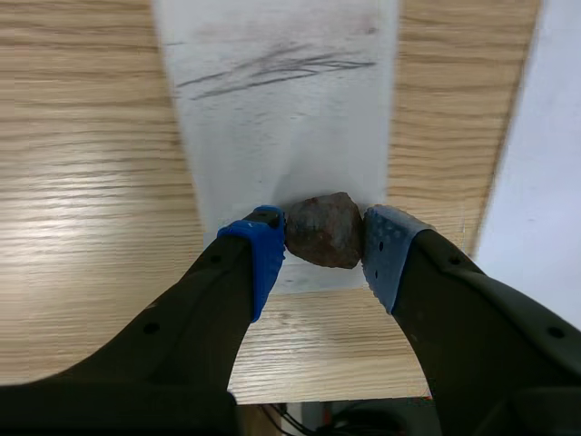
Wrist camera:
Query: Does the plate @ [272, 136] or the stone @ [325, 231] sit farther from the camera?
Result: the stone
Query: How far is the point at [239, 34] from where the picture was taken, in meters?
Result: 0.092 meters, roughly.
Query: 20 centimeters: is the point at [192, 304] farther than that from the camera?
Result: No
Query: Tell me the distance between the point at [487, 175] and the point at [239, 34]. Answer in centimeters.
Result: 9.5 centimeters or so.
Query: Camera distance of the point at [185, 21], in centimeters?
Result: Its depth is about 8.8 centimeters.
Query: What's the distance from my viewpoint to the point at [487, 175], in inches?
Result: Roughly 5.0 inches from the viewpoint.
